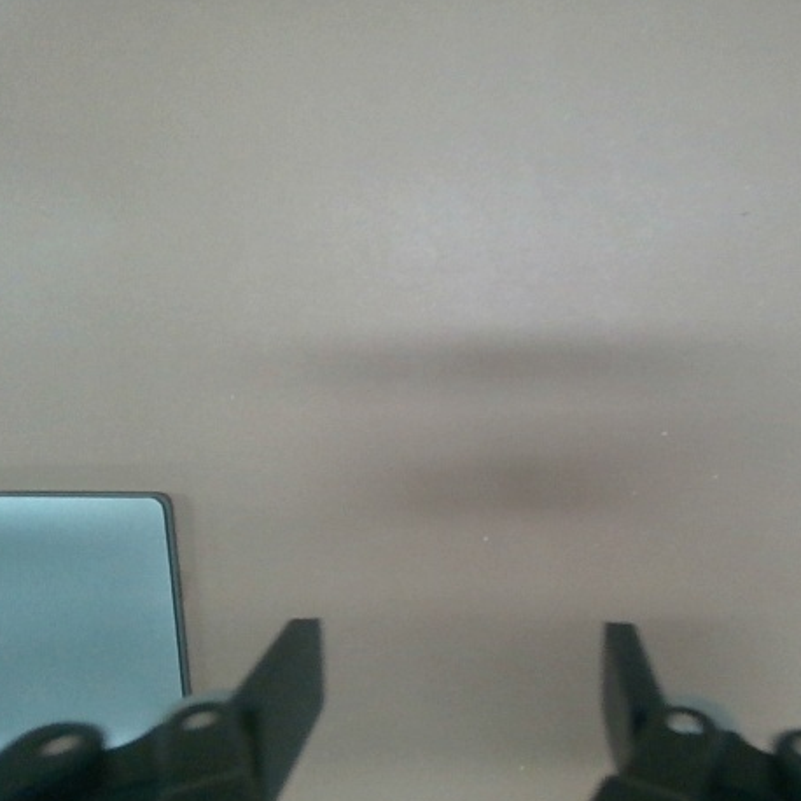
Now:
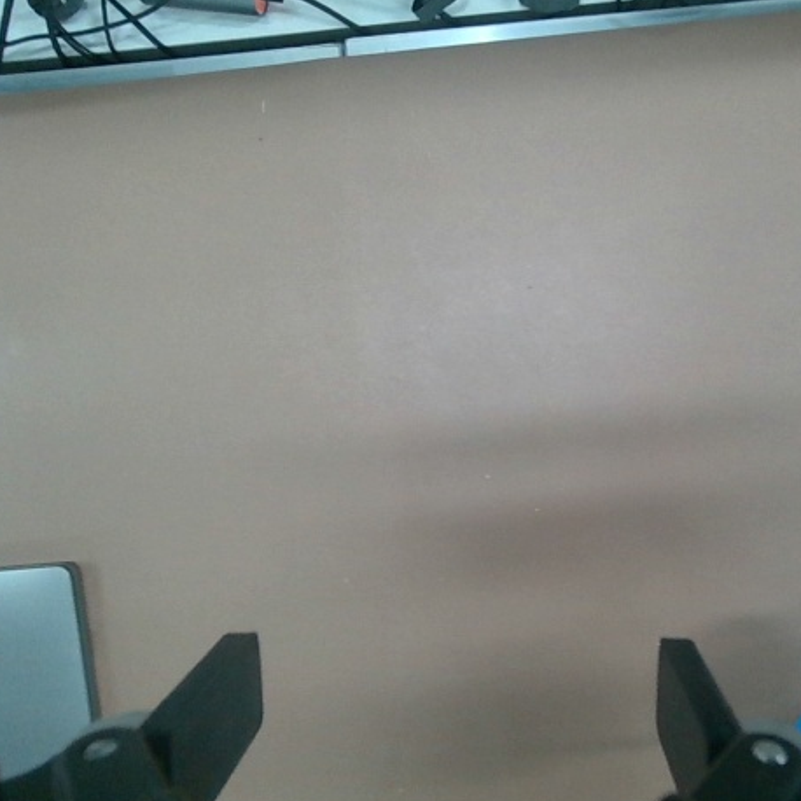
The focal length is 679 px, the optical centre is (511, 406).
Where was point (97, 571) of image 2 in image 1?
[184, 501]
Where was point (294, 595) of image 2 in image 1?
[424, 551]
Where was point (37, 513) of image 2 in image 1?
[123, 432]
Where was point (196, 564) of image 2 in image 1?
[311, 506]
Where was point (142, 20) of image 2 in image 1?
out of view
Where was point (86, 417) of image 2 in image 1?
[188, 322]
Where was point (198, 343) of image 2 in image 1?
[333, 244]
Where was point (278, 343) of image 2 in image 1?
[432, 252]
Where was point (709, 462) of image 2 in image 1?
out of view
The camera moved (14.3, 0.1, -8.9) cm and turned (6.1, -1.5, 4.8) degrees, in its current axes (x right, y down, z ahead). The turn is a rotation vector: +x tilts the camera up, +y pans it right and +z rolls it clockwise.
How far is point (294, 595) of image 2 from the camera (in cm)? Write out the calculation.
Match in image 1: (424, 551)
Lens distortion: small
With the camera's turn undone = (424, 551) rotated by (-6.1, 1.5, -4.8) degrees = (456, 634)
Shift in x = 456 - 294 = 162 px
Pixels from centre = 456 - 511 = -55 px
Depth = (focal length × move right - pixels from centre × move ahead) / shift = (679 × 14.3 - (-55) × (-8.9)) / 162 = (9709.7 - 489.5) / 162 = 9220.2 / 162 = 56.9 cm
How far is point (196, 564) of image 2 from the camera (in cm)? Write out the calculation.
Match in image 1: (311, 506)
Lens distortion: small
With the camera's turn undone = (311, 506) rotated by (-6.1, 1.5, -4.8) degrees = (338, 596)
Shift in x = 338 - 196 = 142 px
Pixels from centre = 338 - 511 = -173 px
Depth = (focal length × move right - pixels from centre × move ahead) / shift = (679 × 14.3 - (-173) × (-8.9)) / 142 = (9709.7 - 1539.7) / 142 = 8170 / 142 = 57.5 cm
